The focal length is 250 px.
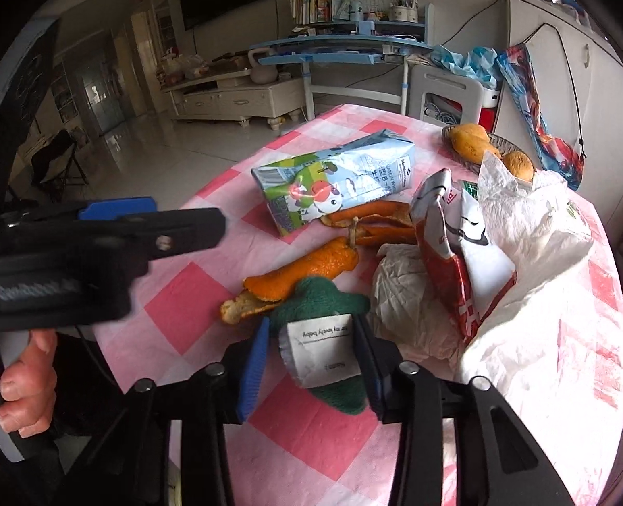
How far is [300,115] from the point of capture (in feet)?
4.76

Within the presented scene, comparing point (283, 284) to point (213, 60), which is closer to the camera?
point (283, 284)

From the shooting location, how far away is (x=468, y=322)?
0.09 m

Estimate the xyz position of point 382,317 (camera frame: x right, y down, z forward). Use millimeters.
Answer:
(36, 33, 119)

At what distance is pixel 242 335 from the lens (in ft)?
0.42

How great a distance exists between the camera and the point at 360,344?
0.09 metres

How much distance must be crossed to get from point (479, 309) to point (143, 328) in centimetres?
18.7

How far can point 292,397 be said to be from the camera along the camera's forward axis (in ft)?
0.34

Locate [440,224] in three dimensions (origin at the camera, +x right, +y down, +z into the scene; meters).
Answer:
(0.056, -0.013, 0.098)

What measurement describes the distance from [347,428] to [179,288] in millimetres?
135

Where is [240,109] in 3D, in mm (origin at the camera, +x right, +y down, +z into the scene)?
(-466, -956, 1400)

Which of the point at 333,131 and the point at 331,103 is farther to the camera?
the point at 331,103

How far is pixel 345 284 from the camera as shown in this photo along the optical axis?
147 mm

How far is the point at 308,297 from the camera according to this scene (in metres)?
0.12

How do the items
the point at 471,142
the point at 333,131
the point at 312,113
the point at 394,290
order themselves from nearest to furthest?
1. the point at 394,290
2. the point at 471,142
3. the point at 333,131
4. the point at 312,113

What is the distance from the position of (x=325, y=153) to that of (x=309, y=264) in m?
0.08

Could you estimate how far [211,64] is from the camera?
1456 millimetres

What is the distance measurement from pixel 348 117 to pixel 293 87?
1231mm

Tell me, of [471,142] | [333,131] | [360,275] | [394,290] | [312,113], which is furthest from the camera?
[312,113]

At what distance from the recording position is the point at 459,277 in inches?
3.43

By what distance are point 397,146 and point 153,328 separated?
210 mm

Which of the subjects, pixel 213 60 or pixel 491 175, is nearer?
pixel 491 175

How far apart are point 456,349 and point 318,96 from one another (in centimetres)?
165.2
